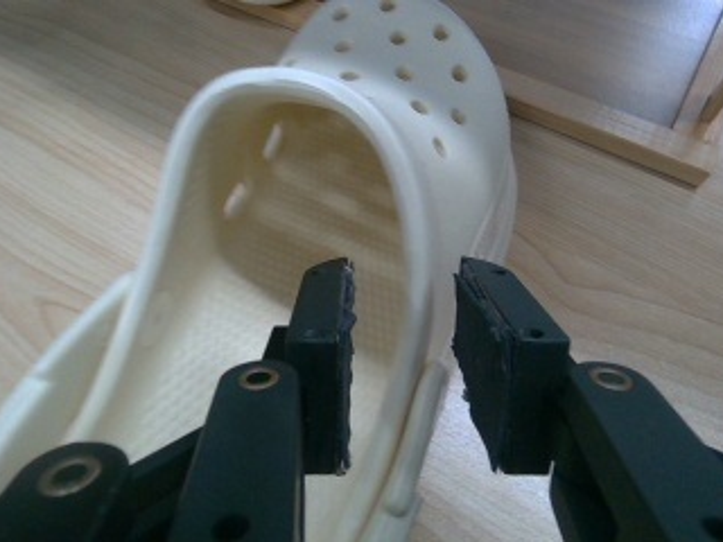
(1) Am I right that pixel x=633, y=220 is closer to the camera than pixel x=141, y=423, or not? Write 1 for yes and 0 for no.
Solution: 0
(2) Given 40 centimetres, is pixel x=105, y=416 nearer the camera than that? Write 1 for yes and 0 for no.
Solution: 1
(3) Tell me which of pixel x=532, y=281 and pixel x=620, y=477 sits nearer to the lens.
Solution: Pixel x=620, y=477.
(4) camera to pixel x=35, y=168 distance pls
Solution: 23.5 centimetres.
